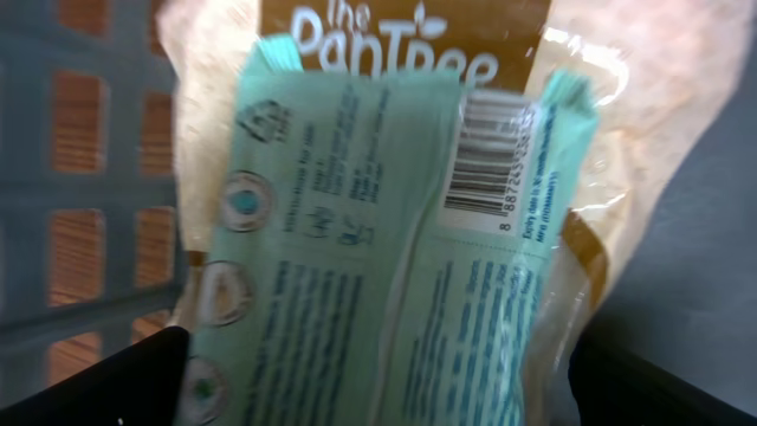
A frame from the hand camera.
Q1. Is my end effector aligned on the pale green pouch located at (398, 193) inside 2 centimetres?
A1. No.

